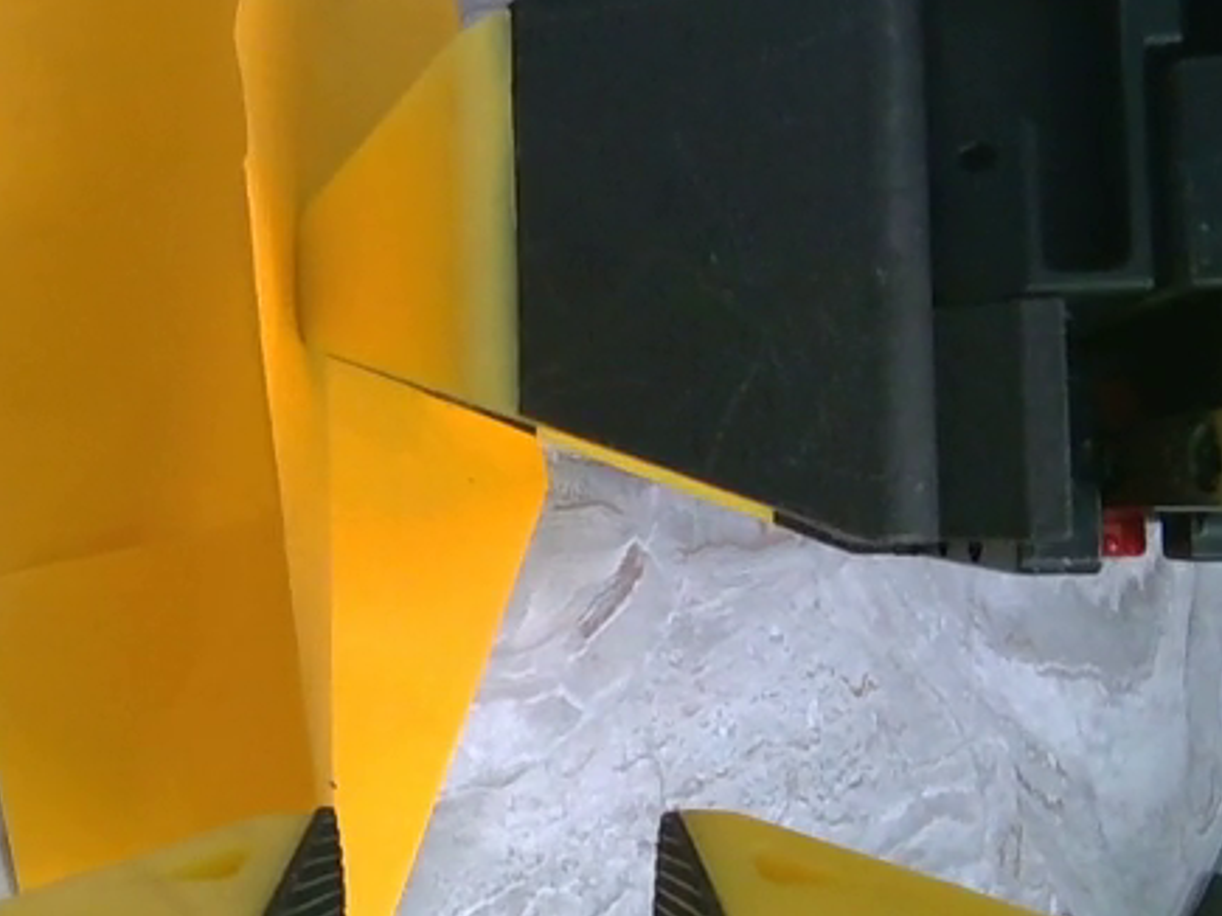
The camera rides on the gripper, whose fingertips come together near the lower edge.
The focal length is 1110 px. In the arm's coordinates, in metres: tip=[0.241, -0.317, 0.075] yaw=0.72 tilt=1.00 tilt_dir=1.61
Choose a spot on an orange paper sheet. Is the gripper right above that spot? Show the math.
Orange paper sheet: at (248, 546)
Spot straight below the gripper: (158, 836)
Gap right in the picture ≈ 0.009 m
Gap up in the picture ≈ 0.037 m
Picture right, in the arm's axes = (cos(yaw), sin(yaw)) = (cos(0.72), sin(0.72)) = (0.752, 0.659)
Picture up, in the arm's axes = (-sin(yaw), cos(yaw)) = (-0.659, 0.752)
Move = gap right * picture right + gap up * picture up = 0.009 * (0.752, 0.659) + 0.037 * (-0.659, 0.752) = (-0.018, 0.034) m
Target = tip + move = (0.241, -0.317) + (-0.018, 0.034) = (0.223, -0.283) m
Distance to move = sqrt((-0.018)^2 + 0.034^2) = 0.038 m
Lined up (within 0.02 m)? 0.038 >= 0.02, so no
